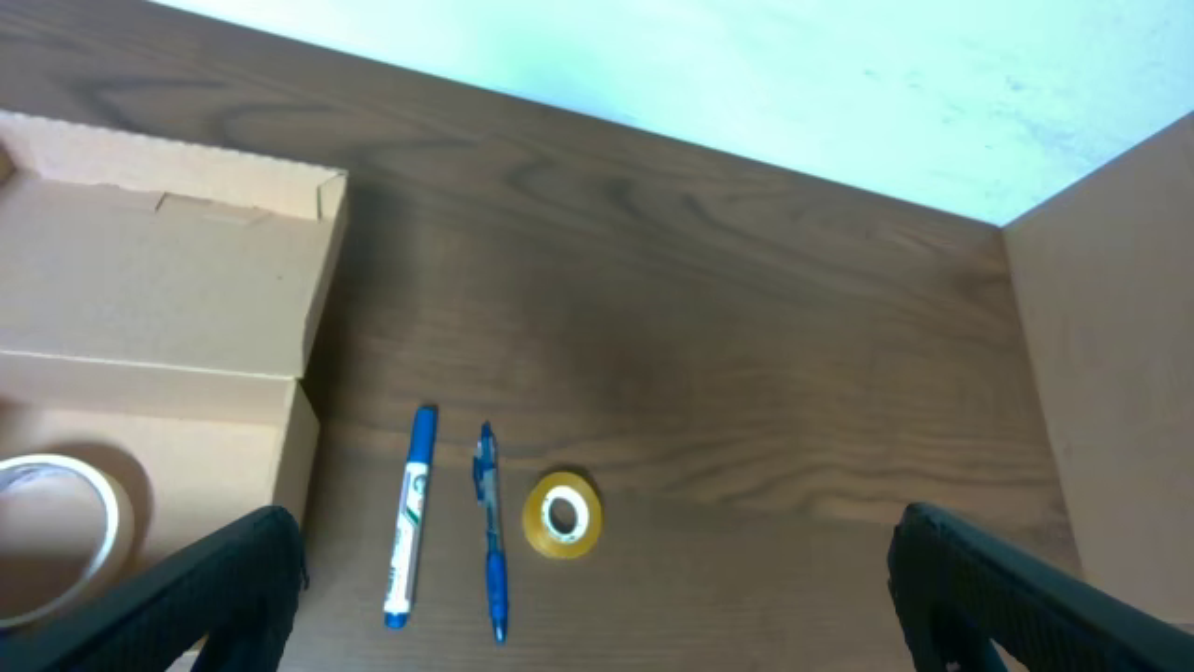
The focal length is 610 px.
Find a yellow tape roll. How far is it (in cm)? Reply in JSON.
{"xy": [566, 544], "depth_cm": 41.4}
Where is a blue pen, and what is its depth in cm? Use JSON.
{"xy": [407, 531], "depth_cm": 39.3}
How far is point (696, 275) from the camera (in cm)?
54.9
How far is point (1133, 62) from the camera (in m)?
0.488
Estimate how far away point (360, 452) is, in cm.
41.6
